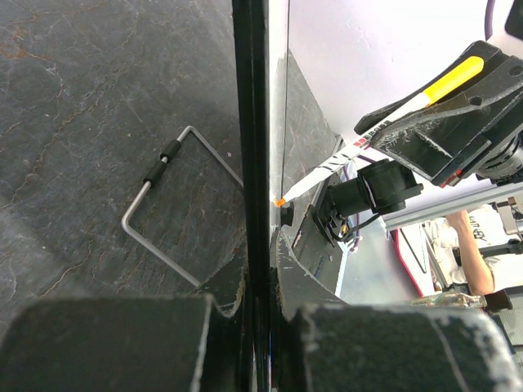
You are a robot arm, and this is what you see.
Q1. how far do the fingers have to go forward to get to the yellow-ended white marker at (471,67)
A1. 12.7 cm.

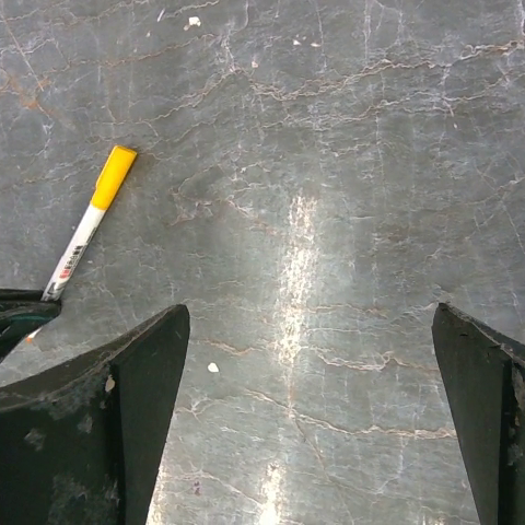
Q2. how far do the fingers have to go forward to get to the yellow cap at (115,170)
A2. 13.1 cm.

